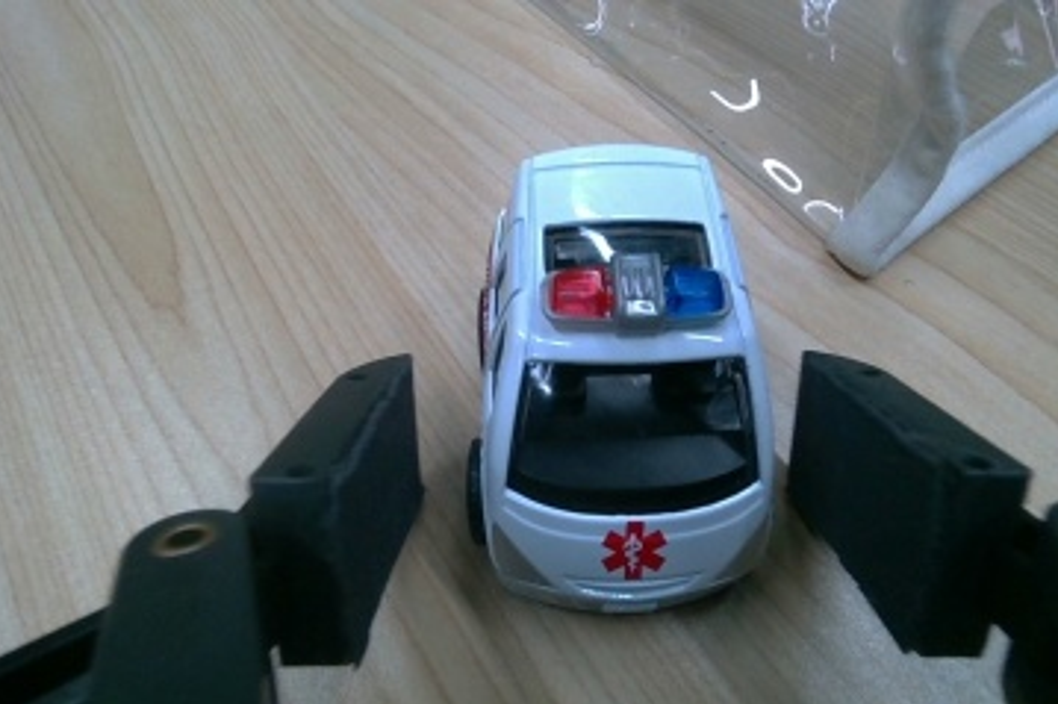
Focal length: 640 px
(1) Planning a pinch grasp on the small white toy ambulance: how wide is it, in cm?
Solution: 3.4cm
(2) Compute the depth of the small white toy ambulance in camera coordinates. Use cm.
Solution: Looks like 8.8cm.
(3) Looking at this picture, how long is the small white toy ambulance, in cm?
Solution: It's about 6.6cm long.
